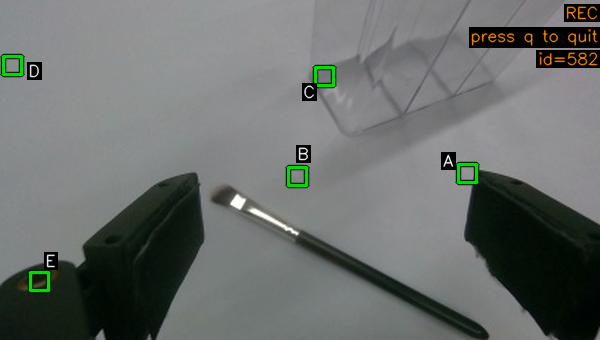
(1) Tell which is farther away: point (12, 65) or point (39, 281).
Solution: point (12, 65)
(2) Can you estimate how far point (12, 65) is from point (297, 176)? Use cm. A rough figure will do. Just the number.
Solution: 21
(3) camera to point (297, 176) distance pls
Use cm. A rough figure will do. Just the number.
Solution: 19
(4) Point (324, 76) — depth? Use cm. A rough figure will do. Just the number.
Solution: 20
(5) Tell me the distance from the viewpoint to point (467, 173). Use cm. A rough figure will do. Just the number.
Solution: 19
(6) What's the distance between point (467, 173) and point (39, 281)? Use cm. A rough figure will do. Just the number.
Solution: 20
